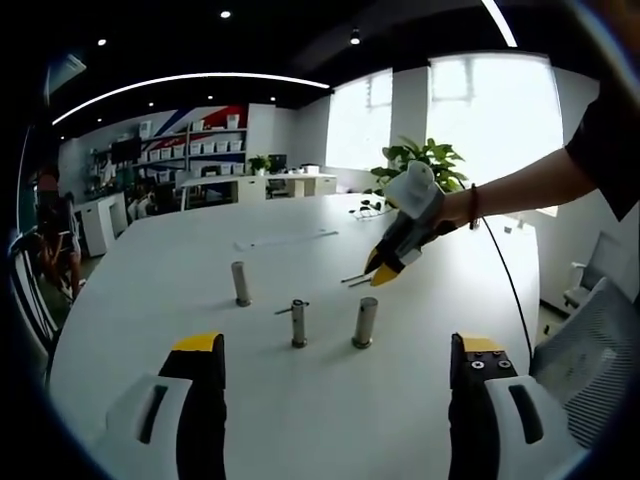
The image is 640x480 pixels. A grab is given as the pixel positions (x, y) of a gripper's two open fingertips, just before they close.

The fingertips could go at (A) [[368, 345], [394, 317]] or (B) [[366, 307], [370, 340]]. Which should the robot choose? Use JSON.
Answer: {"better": "B", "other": "slips"}

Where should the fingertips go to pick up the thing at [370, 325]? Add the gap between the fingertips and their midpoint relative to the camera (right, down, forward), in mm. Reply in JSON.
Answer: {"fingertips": [[347, 319], [382, 325]], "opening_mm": 41, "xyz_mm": [37, 90, 229]}

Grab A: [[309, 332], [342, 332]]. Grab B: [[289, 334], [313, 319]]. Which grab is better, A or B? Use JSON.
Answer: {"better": "B", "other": "finger_hits_object"}

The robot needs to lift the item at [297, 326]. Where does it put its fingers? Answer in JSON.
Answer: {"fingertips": [[282, 324], [315, 324]]}

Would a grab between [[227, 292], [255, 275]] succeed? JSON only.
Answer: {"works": true}

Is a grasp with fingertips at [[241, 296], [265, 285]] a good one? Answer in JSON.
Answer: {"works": false, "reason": "misses"}

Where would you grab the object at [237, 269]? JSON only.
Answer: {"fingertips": [[227, 285], [254, 281]]}

